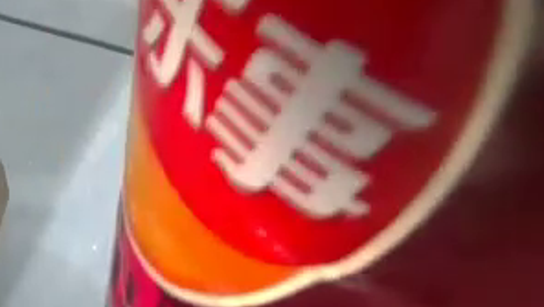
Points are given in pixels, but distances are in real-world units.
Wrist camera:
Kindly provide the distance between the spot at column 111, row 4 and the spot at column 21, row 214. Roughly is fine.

The actual distance between the spot at column 111, row 4 and the spot at column 21, row 214 is close to 18 centimeters.

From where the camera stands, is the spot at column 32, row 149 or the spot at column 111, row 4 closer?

Measured from the camera, the closer of the spot at column 32, row 149 and the spot at column 111, row 4 is the spot at column 32, row 149.

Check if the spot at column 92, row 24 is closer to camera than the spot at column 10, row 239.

No

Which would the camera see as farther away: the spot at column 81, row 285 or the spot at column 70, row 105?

Comparing the spot at column 81, row 285 with the spot at column 70, row 105, the object at greater depth is the spot at column 70, row 105.

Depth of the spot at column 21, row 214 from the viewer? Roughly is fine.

The spot at column 21, row 214 has a depth from the camera of 22 centimeters.

